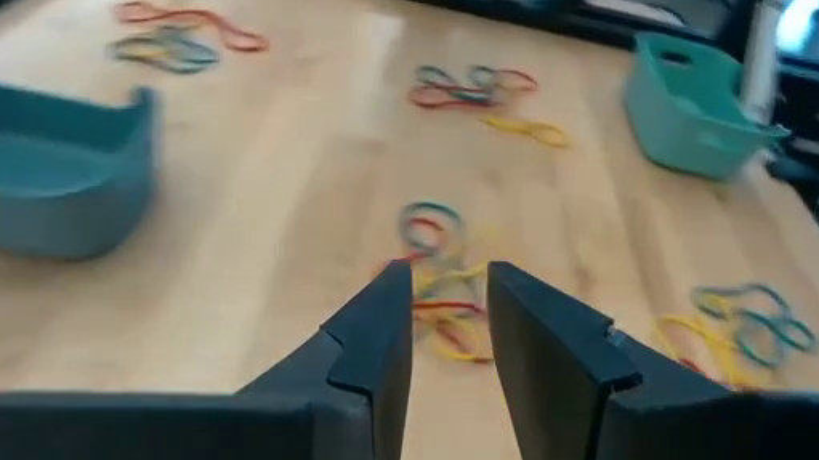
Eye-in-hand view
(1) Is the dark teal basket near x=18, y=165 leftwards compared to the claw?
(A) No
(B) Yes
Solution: (B) Yes
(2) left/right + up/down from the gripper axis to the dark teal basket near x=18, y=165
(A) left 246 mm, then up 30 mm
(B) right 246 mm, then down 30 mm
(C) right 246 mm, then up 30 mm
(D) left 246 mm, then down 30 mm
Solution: (D) left 246 mm, then down 30 mm
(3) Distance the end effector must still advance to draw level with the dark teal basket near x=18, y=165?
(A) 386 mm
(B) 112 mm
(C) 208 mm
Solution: (C) 208 mm
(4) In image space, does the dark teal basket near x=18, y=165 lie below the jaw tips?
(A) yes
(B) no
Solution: (B) no
